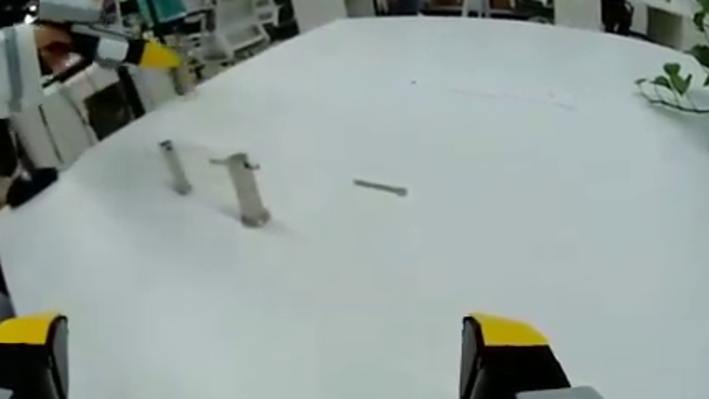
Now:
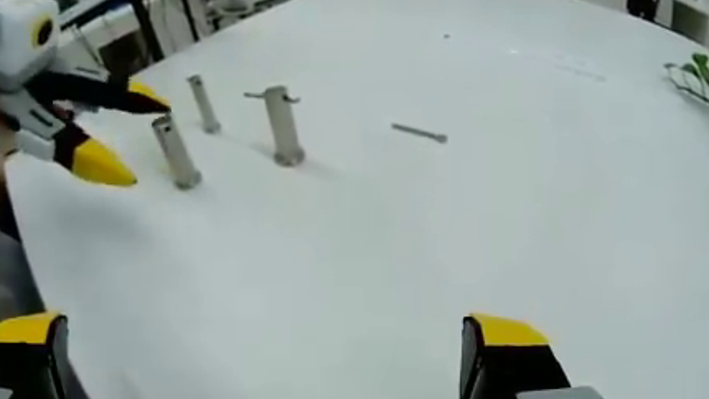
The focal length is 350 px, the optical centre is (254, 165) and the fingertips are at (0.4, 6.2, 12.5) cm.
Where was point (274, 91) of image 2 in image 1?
[236, 158]
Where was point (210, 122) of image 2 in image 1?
[181, 183]
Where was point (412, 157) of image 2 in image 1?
[377, 211]
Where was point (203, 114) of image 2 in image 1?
[175, 175]
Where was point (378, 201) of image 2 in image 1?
[339, 259]
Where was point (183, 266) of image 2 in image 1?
[156, 322]
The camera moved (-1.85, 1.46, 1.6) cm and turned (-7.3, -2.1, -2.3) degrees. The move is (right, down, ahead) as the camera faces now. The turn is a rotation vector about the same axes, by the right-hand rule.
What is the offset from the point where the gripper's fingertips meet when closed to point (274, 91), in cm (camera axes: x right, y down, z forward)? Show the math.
Match in image 1: (236, 158)
Lens distortion: small
With the camera's turn undone = (236, 158) rotated by (7.3, 2.1, 2.3) degrees = (250, 113)
Shift in x = 250 - 274 = -24 px
Pixels from centre = 250 - 254 = -4 px
Depth = (focal length * move right - pixels from centre * move ahead) / shift = (350 * (-1.85) - (-4) * 1.6) / (-24) = (-647.5 - (-6.4)) / (-24) = -641.1 / (-24) = 26.7 cm
Right of the camera = (x - centre x) * depth / focal length = (274 - 254) * 26.7 / 350 = 1.5 cm
Down from the camera = (y - centre y) * depth / focal length = (91 - 165) * 26.7 / 350 = -5.6 cm
Offset = (right, down, depth) - fingertips = (1.5, -5.6, 26.7) - (0.4, 6.2, 12.5) = (1.1, -11.8, 14.2) cm
Is that point where the fingertips would close? no
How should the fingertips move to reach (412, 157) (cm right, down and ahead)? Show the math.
Match in image 1: (377, 211)
Lens distortion: too large to triangulate
Depth: about 26.2 cm
Right of the camera: about 12.8 cm
Down from the camera: about -0.7 cm
Offset = (right, down, depth) - fingertips = (12.8, -0.7, 26.2) - (0.4, 6.2, 12.5) = (12.4, -6.9, 13.7) cm
Is that point where the fingertips would close? no
